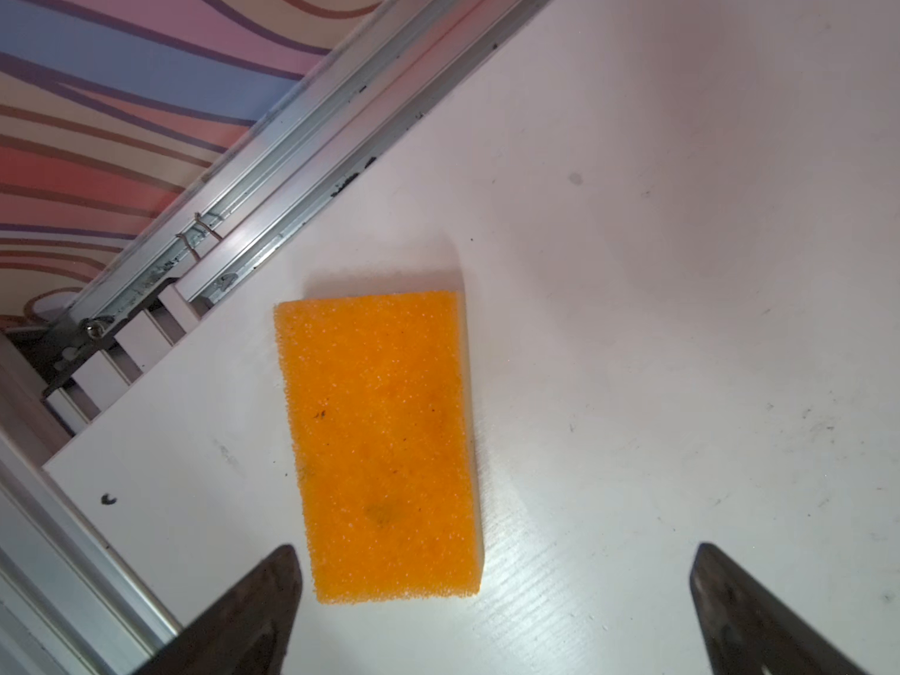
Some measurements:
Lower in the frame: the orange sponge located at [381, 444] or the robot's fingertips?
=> The robot's fingertips
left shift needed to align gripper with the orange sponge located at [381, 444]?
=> Yes
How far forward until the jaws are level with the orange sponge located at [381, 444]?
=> About 5.9 centimetres
